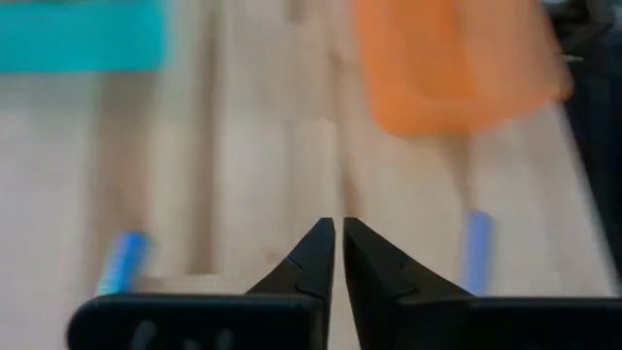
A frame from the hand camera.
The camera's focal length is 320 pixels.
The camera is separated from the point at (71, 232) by 19.8 cm.
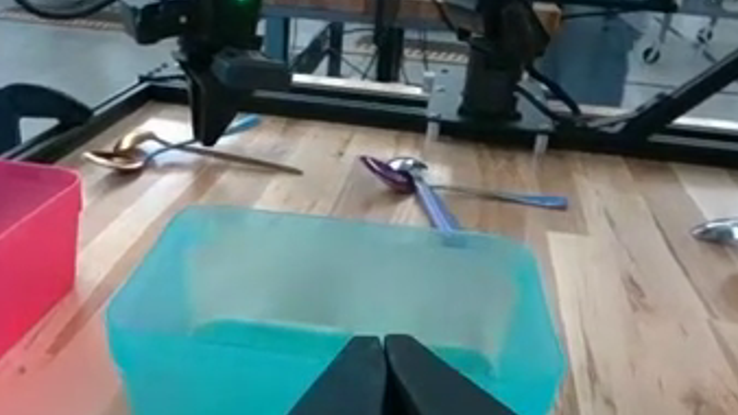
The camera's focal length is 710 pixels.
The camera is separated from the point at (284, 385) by 28.6 cm.
